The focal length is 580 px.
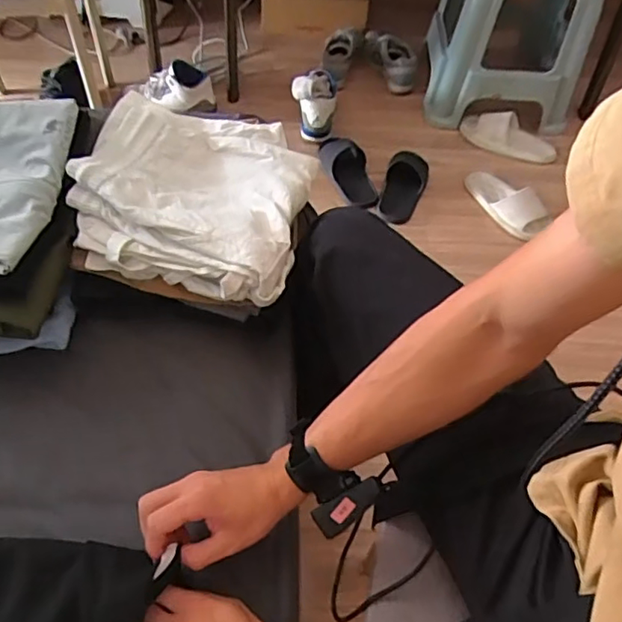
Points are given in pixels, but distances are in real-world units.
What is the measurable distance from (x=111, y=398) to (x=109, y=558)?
7.89 inches

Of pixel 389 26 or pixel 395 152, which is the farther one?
pixel 389 26

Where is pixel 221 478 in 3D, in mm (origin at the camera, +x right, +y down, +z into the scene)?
(-83, 156, 511)

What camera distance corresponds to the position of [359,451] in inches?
19.79

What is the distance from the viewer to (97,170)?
2.231ft

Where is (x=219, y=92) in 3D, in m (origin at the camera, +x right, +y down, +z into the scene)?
(-0.281, -0.636, 1.774)

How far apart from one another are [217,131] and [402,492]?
53.9cm

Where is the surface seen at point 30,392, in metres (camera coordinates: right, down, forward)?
(-0.329, 0.098, 0.647)

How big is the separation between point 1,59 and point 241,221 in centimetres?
171.5

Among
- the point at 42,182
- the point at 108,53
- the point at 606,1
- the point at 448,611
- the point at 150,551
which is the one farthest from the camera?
the point at 108,53

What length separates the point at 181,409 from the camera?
2.151 ft

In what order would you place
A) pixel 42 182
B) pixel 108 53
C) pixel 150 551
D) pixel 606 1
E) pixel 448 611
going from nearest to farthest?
1. pixel 150 551
2. pixel 448 611
3. pixel 42 182
4. pixel 606 1
5. pixel 108 53

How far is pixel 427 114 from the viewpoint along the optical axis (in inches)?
65.93

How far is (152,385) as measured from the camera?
666 mm

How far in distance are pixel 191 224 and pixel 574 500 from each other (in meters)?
0.468

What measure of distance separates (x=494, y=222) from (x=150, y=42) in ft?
3.711

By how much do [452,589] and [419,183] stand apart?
3.807ft

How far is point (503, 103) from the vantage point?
1.622 m

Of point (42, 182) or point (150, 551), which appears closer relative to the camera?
point (150, 551)

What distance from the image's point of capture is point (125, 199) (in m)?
0.672

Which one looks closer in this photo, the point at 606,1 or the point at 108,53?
the point at 606,1

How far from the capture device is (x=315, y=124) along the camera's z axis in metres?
1.587

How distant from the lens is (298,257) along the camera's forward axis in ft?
2.299
